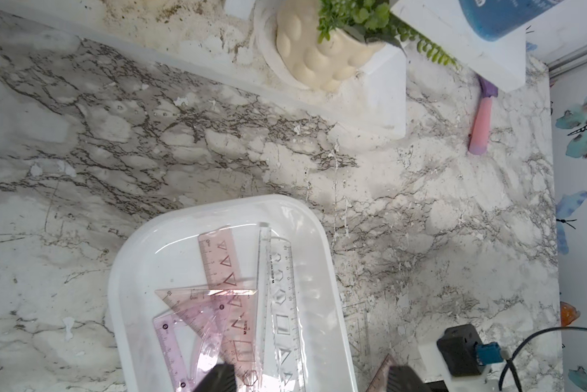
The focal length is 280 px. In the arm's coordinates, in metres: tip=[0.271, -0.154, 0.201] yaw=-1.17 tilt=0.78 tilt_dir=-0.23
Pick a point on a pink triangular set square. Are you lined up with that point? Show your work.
Pink triangular set square: at (207, 307)
Going straight down, the gripper lands at: (208, 304)
Error right in the picture ≈ -0.001 m
Error up in the picture ≈ -0.003 m
Picture right, in the arm's axes = (cos(yaw), sin(yaw)) = (cos(-1.17), sin(-1.17)) = (0.390, -0.921)
Picture up, in the arm's axes = (-sin(yaw), cos(yaw)) = (0.921, 0.390)
Move = error right · picture right + error up · picture up = -0.001 · (0.390, -0.921) + (-0.003) · (0.921, 0.390) = (-0.003, 0.000) m
New position = tip + move = (0.271, -0.154) + (-0.003, 0.000) = (0.268, -0.154) m
Length of the move = √((-0.003)² + 0.000²) = 0.003 m
Lined up (within 0.02 m)? 0.003 < 0.02, so yes
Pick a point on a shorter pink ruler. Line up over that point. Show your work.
Shorter pink ruler: at (168, 349)
Going straight down, the gripper lands at: (208, 304)
Error right in the picture ≈ -0.030 m
Error up in the picture ≈ -0.033 m
Picture right, in the arm's axes = (cos(yaw), sin(yaw)) = (cos(-1.17), sin(-1.17)) = (0.390, -0.921)
Picture up, in the arm's axes = (-sin(yaw), cos(yaw)) = (0.921, 0.390)
Move = error right · picture right + error up · picture up = -0.030 · (0.390, -0.921) + (-0.033) · (0.921, 0.390) = (-0.042, 0.015) m
New position = tip + move = (0.271, -0.154) + (-0.042, 0.015) = (0.229, -0.139) m
Length of the move = √((-0.042)² + 0.015²) = 0.045 m
Lined up already (within 0.02 m)? 0.045 ≥ 0.02, so no
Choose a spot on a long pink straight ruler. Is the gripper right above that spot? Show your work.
Long pink straight ruler: at (215, 260)
Going straight down, the gripper lands at: (208, 304)
Error right in the picture ≈ 0.005 m
Error up in the picture ≈ 0.038 m
Picture right, in the arm's axes = (cos(yaw), sin(yaw)) = (cos(-1.17), sin(-1.17)) = (0.390, -0.921)
Picture up, in the arm's axes = (-sin(yaw), cos(yaw)) = (0.921, 0.390)
Move = error right · picture right + error up · picture up = 0.005 · (0.390, -0.921) + 0.038 · (0.921, 0.390) = (0.037, 0.010) m
New position = tip + move = (0.271, -0.154) + (0.037, 0.010) = (0.308, -0.144) m
Length of the move = √(0.037² + 0.010²) = 0.038 m
Lined up (within 0.02 m)? 0.038 ≥ 0.02, so no
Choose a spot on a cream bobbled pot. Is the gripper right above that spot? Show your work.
Cream bobbled pot: at (317, 61)
Going straight down, the gripper lands at: (208, 304)
Error right in the picture ≈ 0.079 m
Error up in the picture ≈ 0.213 m
Picture right, in the arm's axes = (cos(yaw), sin(yaw)) = (cos(-1.17), sin(-1.17)) = (0.390, -0.921)
Picture up, in the arm's axes = (-sin(yaw), cos(yaw)) = (0.921, 0.390)
Move = error right · picture right + error up · picture up = 0.079 · (0.390, -0.921) + 0.213 · (0.921, 0.390) = (0.227, 0.010) m
New position = tip + move = (0.271, -0.154) + (0.227, 0.010) = (0.498, -0.144) m
Length of the move = √(0.227² + 0.010²) = 0.227 m
Lined up (within 0.02 m)? 0.227 ≥ 0.02, so no
